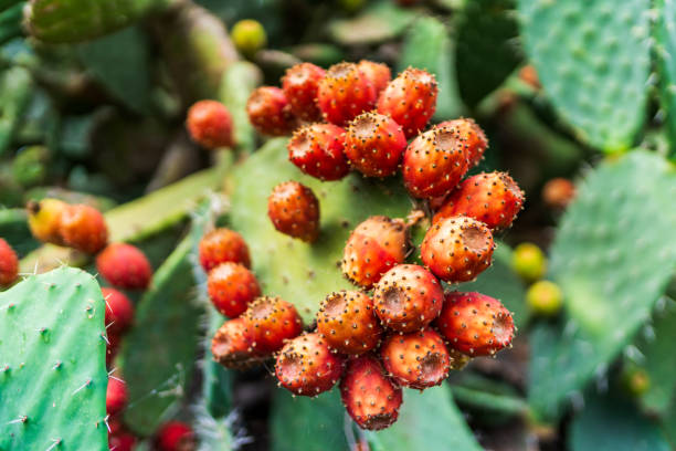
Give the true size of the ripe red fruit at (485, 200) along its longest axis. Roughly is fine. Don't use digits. Sixty-eight millimetres
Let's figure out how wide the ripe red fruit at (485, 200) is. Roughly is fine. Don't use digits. Forty-one millimetres
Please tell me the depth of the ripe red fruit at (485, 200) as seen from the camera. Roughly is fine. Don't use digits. Six hundred nine millimetres
